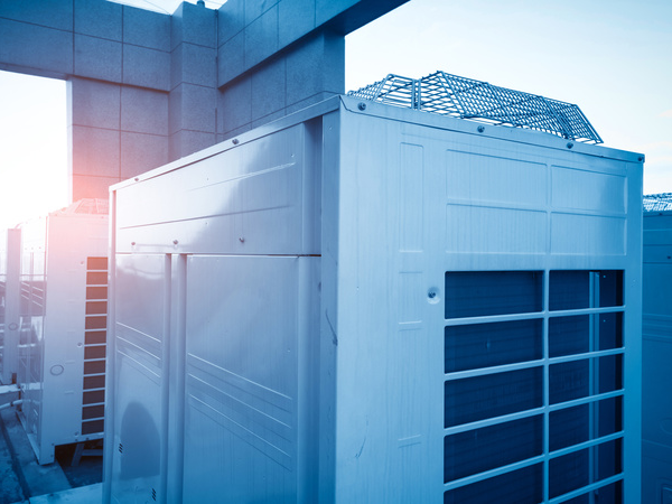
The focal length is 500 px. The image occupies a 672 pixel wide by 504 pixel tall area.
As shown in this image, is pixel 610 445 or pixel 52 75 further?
pixel 52 75

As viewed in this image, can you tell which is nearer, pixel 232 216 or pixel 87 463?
pixel 232 216

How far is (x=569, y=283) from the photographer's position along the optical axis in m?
1.50

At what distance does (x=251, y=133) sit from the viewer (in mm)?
1268

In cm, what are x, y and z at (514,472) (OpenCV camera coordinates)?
(47, 59, 137)

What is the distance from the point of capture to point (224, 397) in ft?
4.57

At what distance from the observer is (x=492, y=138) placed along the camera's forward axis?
1265 millimetres

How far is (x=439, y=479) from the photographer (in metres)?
1.18

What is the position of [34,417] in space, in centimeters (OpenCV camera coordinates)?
(-273, 149, 430)

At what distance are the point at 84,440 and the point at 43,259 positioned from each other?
1614 mm

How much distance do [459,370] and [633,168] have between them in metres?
0.87

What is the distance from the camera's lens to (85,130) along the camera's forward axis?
6.68 m

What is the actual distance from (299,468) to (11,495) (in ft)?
12.5

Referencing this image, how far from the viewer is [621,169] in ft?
5.11

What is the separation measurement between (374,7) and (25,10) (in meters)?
4.66

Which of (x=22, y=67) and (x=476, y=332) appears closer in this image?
(x=476, y=332)

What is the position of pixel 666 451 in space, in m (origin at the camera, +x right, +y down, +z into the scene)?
(1.61, 0.98, 2.57)

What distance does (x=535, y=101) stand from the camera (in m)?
1.58

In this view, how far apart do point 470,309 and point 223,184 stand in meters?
0.74

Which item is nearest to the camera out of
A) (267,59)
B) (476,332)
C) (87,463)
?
(476,332)

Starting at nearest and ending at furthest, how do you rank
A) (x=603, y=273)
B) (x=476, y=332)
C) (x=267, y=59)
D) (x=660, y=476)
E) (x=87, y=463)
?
(x=476, y=332) → (x=603, y=273) → (x=660, y=476) → (x=87, y=463) → (x=267, y=59)

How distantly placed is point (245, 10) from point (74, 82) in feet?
8.43

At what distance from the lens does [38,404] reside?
4069mm
